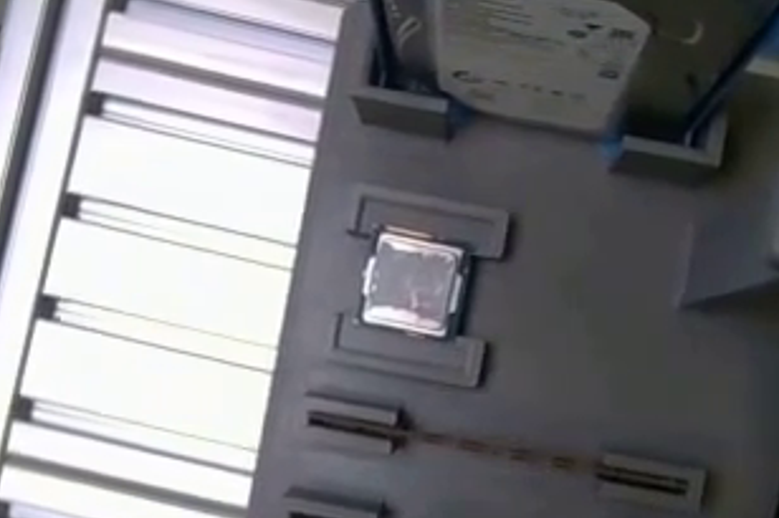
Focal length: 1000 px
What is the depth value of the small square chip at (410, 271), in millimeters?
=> 356 mm
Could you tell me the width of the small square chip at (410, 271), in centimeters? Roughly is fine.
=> 3 cm
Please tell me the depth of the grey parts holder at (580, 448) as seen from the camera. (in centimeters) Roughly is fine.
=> 37 cm
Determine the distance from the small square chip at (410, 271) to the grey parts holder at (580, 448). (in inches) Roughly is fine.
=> 4 in
